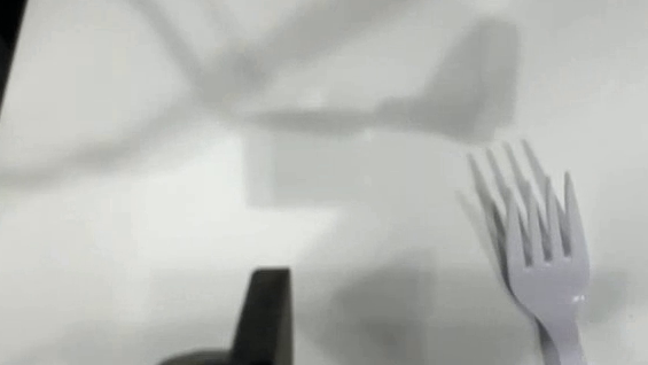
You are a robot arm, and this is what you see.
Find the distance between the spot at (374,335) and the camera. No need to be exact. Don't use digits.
two hundred seventy millimetres

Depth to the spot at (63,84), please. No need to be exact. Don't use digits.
two hundred forty-five millimetres

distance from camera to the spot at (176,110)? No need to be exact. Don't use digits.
two hundred forty-eight millimetres

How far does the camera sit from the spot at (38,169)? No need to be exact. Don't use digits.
two hundred fifty-two millimetres

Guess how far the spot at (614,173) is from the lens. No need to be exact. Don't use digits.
two hundred fifty-four millimetres

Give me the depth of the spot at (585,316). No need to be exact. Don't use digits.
two hundred sixty-nine millimetres

